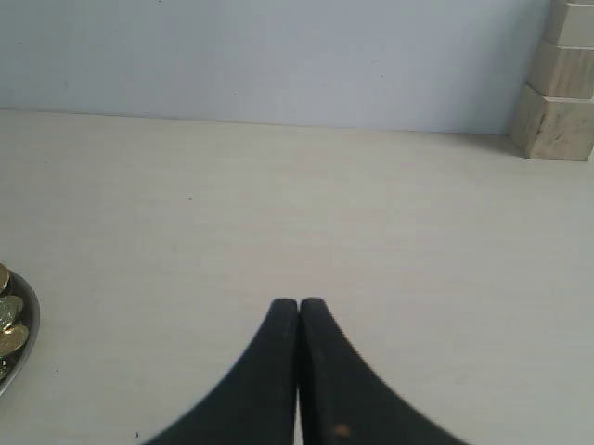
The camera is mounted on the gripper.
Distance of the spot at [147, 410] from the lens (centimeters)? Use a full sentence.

The spot at [147, 410] is at a depth of 28.4 centimeters.

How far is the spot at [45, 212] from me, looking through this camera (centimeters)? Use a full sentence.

The camera sees the spot at [45, 212] at a depth of 45.8 centimeters.

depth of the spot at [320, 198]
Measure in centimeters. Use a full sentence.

The distance from the camera to the spot at [320, 198] is 49.3 centimeters.

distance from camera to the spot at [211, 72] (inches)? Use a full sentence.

Along the camera's viewing axis, the spot at [211, 72] is 24.0 inches out.

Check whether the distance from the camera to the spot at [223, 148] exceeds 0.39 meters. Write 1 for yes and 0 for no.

1

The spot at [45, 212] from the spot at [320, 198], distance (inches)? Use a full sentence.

A string stretched from the spot at [45, 212] to the spot at [320, 198] would measure 10.9 inches.

